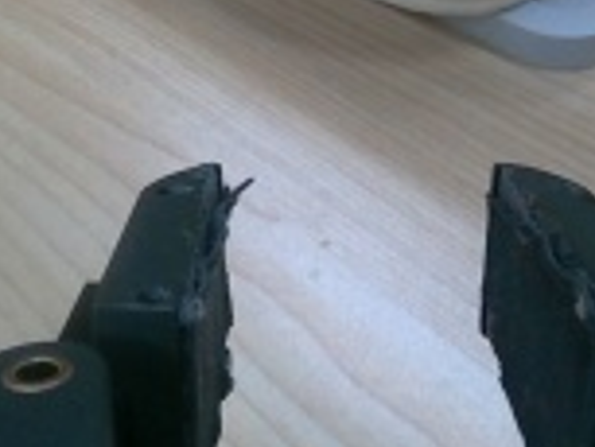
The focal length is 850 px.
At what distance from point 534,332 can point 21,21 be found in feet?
0.695

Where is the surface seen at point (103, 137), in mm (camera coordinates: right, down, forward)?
(-53, -23, 228)

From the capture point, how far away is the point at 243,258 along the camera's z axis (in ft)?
0.663

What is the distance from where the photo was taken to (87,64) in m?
0.242

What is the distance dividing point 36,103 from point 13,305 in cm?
6.2

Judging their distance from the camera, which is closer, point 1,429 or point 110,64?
point 1,429

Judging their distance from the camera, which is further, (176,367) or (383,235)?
(383,235)

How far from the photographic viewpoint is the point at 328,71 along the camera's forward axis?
0.736 ft

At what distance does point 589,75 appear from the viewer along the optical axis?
0.687ft

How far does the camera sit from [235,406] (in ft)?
0.608

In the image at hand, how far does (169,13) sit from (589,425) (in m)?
0.197

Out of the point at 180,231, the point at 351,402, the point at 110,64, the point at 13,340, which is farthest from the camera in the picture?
the point at 110,64

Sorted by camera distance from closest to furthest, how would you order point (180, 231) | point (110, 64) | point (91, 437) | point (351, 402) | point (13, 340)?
point (91, 437), point (180, 231), point (351, 402), point (13, 340), point (110, 64)

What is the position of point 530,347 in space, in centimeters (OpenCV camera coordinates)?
(2.4, 1.3, 8.9)

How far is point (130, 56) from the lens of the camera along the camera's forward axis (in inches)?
9.44

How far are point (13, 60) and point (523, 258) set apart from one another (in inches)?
7.78

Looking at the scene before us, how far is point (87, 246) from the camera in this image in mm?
212

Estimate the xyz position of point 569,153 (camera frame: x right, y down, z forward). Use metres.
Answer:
(0.064, -0.017, 0.200)

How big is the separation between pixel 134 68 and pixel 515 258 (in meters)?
0.168

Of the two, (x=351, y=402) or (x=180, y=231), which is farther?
(x=351, y=402)

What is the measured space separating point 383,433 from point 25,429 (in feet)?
0.401

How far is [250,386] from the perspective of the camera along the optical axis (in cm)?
18.7

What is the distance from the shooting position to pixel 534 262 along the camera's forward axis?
0.286 feet
